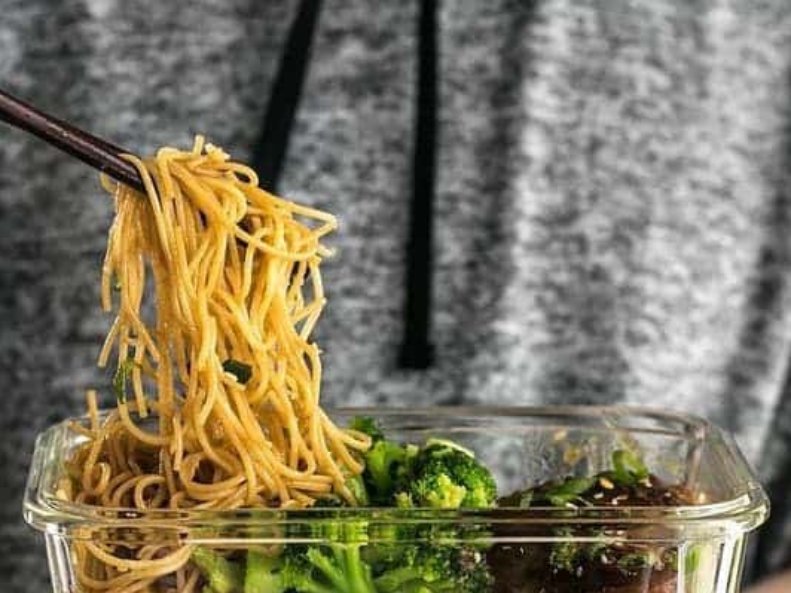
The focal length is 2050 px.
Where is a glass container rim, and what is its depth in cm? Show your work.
Pixel: (494, 517)
Edge pixels: (24, 500), (750, 470)
Size in pixels = √((750 − 24)² + (500 − 470)²) = 727 px
True size ≈ 19.5 cm
Distance from the camera = focal length × true size ÷ size in pixels = 2050 × 19.5 ÷ 727 = 55.0 cm
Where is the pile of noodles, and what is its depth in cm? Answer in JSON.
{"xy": [202, 427], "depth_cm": 57.5}
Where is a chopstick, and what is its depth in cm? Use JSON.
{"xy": [30, 119], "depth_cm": 54.0}
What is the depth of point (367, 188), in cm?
73.8
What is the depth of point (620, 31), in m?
0.743
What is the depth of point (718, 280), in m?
0.756
